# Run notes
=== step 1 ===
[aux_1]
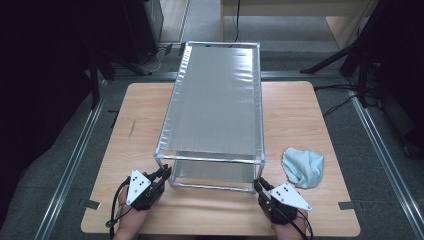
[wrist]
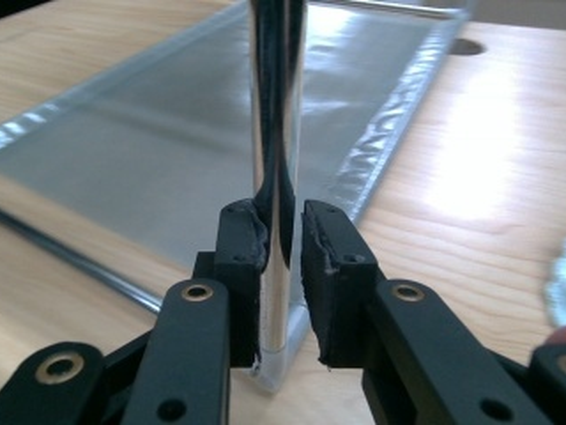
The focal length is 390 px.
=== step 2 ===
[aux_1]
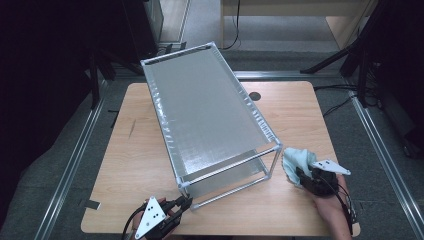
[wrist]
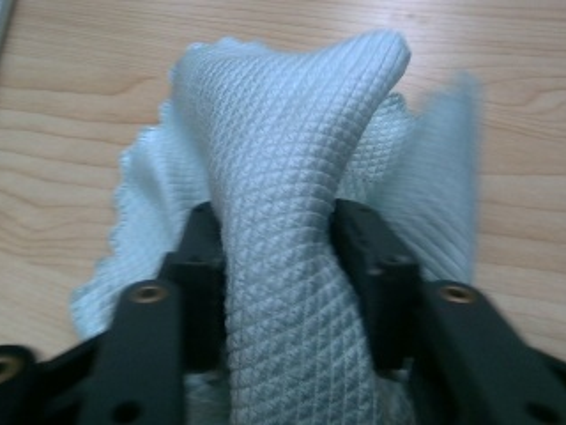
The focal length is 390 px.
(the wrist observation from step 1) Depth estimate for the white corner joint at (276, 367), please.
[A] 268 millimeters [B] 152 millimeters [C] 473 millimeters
[B] 152 millimeters
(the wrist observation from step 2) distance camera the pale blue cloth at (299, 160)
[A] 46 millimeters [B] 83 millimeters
[B] 83 millimeters
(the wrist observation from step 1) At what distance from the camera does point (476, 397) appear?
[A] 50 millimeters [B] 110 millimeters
[A] 50 millimeters
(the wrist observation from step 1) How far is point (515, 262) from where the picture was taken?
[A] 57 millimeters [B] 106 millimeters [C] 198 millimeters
[C] 198 millimeters
